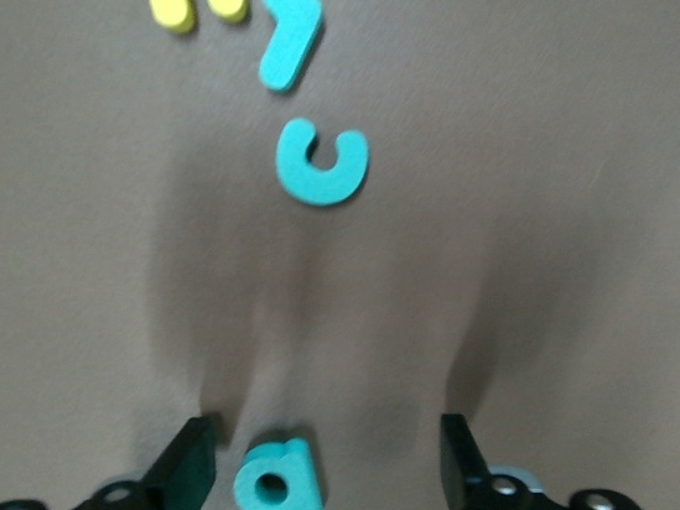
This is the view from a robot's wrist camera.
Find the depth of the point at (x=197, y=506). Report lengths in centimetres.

Roughly 14.1cm from the viewpoint.

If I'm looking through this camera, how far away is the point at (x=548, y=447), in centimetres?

I'd estimate 15.9cm.

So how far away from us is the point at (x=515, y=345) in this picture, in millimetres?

It's roughly 151mm from the lens.

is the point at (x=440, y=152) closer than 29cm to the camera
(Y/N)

Y.

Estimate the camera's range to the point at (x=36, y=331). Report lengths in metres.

It's 0.149m away.

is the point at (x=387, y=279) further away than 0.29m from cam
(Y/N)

N.

